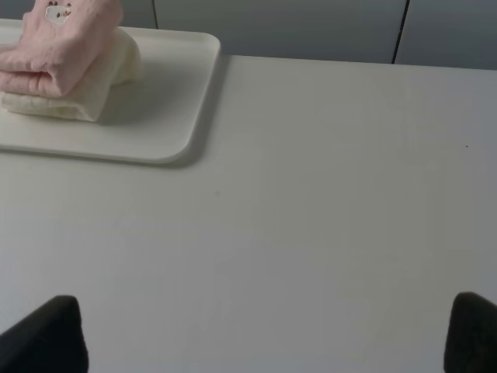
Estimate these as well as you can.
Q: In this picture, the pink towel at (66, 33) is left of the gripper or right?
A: Left.
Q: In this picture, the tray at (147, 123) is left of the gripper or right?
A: Left.
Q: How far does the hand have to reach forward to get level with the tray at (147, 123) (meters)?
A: 0.42 m.
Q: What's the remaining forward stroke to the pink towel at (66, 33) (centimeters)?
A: 39 cm.
